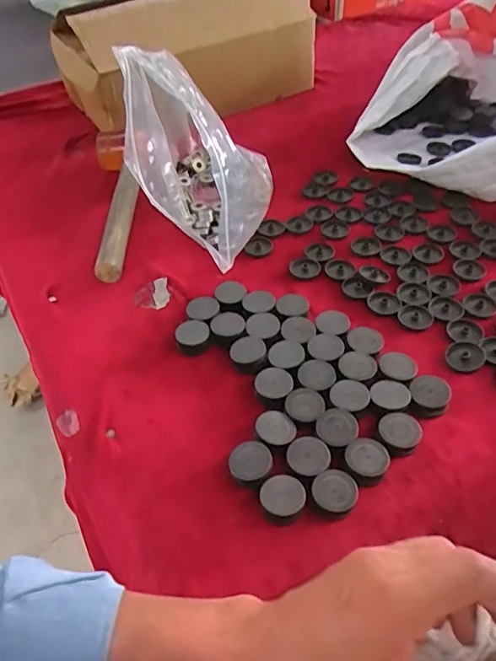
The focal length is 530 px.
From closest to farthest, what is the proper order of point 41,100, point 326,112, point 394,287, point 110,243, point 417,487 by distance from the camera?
point 417,487
point 394,287
point 110,243
point 326,112
point 41,100

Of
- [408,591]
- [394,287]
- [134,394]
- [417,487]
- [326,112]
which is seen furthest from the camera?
[326,112]

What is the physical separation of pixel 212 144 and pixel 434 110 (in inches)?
17.47

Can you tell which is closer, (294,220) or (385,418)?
(385,418)

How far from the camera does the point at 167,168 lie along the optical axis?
23.93 inches

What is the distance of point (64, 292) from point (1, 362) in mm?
1037

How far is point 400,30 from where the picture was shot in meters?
1.146

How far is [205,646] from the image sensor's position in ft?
0.892

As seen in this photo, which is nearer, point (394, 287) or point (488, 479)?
point (488, 479)

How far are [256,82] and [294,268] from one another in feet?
1.411

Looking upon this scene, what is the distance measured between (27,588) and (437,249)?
19.94 inches

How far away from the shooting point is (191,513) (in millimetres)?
400

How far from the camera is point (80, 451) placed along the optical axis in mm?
448

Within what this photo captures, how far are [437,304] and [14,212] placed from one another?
0.720 m

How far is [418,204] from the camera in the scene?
0.657 m

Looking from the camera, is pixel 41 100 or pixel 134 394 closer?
pixel 134 394

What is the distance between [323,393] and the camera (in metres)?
0.453

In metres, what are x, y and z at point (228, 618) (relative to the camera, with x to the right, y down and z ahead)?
(-0.011, 0.154, 0.284)

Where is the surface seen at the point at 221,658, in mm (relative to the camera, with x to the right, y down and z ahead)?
(-13, 166, 268)

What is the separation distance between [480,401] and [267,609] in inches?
10.65

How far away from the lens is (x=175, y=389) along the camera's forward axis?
1.579ft

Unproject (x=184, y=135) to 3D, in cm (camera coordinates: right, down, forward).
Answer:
(-8.5, -26.0, 70.6)

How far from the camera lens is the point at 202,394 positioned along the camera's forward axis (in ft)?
1.541
